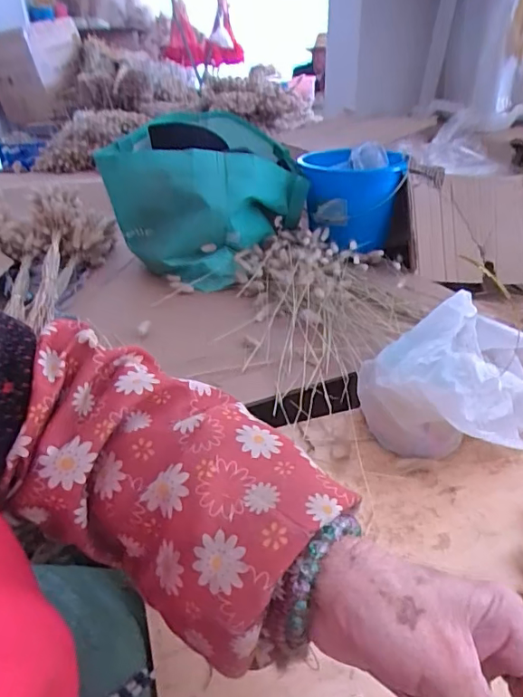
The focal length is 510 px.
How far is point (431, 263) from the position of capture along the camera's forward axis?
45.98 inches

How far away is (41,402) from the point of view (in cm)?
27.5

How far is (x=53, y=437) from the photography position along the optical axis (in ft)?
0.92

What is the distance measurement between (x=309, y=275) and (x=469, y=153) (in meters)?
0.66

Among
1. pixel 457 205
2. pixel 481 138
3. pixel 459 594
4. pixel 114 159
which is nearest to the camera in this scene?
pixel 459 594

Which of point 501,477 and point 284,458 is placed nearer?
point 284,458

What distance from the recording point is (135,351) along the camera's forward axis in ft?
1.10

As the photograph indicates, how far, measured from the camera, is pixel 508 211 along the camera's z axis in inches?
43.87

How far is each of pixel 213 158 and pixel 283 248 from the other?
0.20 m

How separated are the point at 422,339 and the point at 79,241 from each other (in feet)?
2.48

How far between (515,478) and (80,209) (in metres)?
0.92

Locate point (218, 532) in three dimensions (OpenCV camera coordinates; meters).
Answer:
(-0.020, 0.086, 0.237)

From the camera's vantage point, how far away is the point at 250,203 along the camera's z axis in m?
0.94

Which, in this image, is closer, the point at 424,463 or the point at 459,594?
the point at 459,594

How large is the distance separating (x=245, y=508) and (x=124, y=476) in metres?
0.08

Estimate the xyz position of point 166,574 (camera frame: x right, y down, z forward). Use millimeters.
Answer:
(-46, 110, 248)

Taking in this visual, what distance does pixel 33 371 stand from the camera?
0.28 meters

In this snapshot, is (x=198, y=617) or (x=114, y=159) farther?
(x=114, y=159)

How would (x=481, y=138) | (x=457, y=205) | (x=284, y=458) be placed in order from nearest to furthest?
(x=284, y=458)
(x=457, y=205)
(x=481, y=138)

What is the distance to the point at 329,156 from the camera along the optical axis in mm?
1015

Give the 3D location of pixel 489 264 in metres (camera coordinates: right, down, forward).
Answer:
(0.513, -0.188, 1.140)

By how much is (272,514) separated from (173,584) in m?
0.06

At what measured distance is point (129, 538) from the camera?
27.5cm
